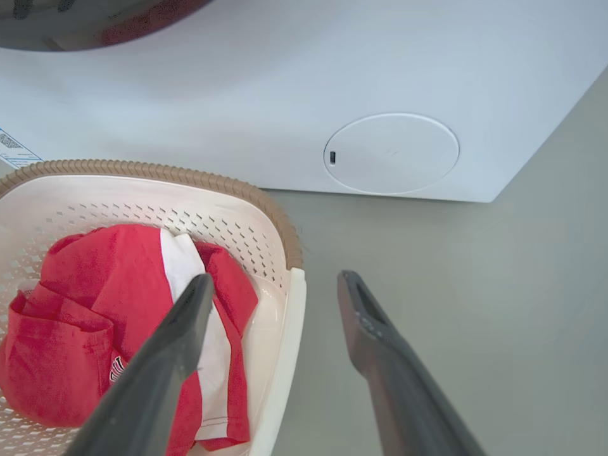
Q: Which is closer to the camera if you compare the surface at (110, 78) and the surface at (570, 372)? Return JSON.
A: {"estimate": "surface at (110, 78)"}
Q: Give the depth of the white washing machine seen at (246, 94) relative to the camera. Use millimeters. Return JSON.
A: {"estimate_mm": 208}
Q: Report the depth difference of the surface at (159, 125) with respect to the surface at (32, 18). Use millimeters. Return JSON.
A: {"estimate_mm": 120}
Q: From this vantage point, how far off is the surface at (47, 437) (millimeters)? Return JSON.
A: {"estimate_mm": 214}
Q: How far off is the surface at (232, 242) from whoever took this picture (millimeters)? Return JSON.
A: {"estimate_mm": 259}
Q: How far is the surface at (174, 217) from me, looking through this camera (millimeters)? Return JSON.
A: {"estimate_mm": 250}
